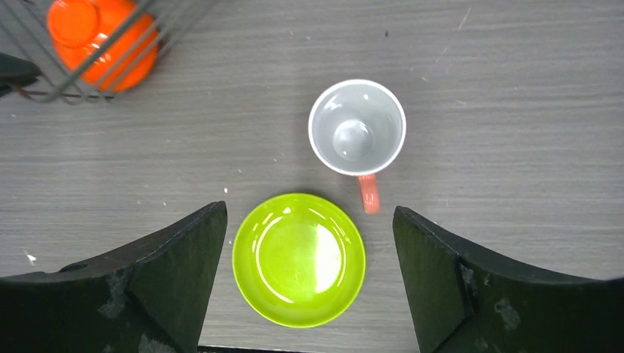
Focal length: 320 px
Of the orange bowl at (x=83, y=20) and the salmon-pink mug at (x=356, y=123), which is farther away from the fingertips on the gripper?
the orange bowl
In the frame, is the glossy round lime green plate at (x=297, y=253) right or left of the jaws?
left
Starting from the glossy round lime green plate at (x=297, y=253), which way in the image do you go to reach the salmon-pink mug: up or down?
up
